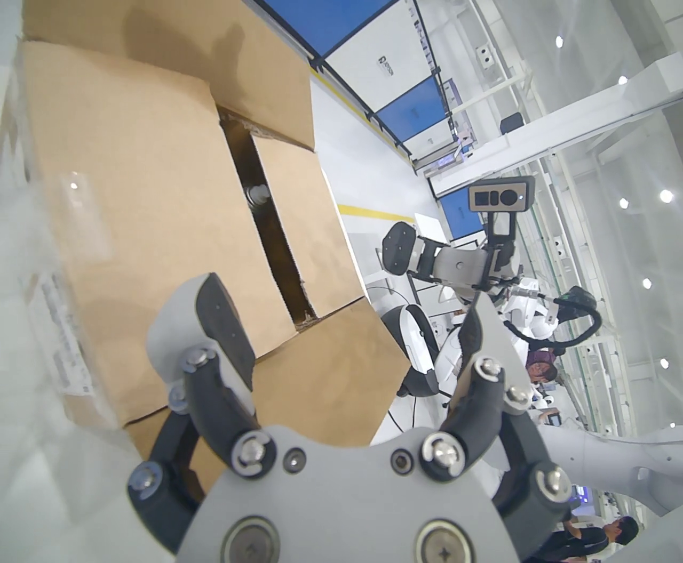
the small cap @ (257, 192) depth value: 314 mm.
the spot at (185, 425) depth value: 75 mm.
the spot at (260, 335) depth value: 205 mm.
